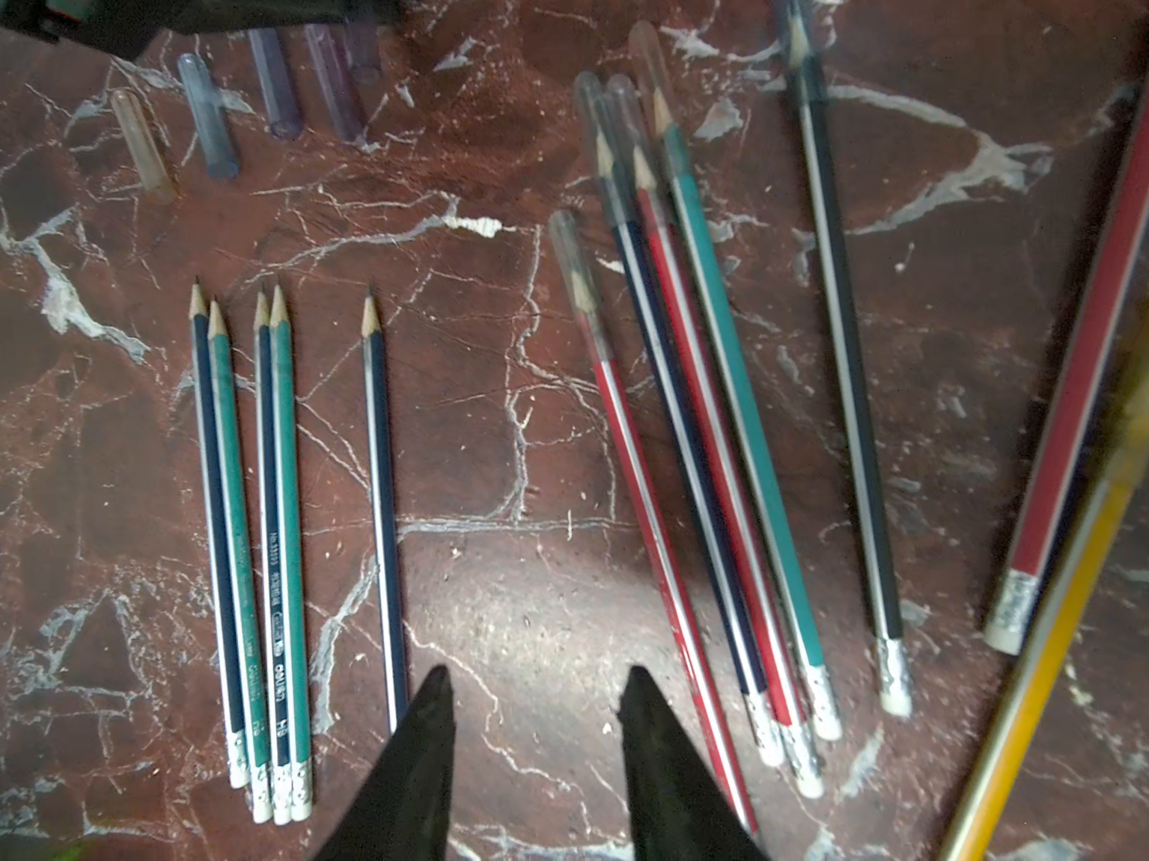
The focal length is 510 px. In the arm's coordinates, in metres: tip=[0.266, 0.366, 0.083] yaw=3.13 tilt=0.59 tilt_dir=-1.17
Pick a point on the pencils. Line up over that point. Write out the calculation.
Pencils: pixel (691, 429)
Where the gripper would land: (594, 591)
Offset right in the picture ≈ 0.030 m
Offset up in the picture ≈ 0.048 m
Picture right, in the arm's axes = (cos(yaw), sin(yaw)) = (cos(3.13), sin(3.13)) = (-1.000, 0.012)
Picture up, in the arm's axes = (-sin(yaw), cos(yaw)) = (-0.012, -1.000)
Move = offset right · picture right + offset up · picture up = 0.030 · (-1.000, 0.012) + 0.048 · (-0.012, -1.000) = (-0.031, -0.048) m
Target = tip + move = (0.266, 0.366) + (-0.031, -0.048) = (0.235, 0.318) m
Length of the move = √((-0.031)² + (-0.048)²) = 0.057 m
Lined up to begin with (within 0.02 m)? 0.057 ≥ 0.02, so no
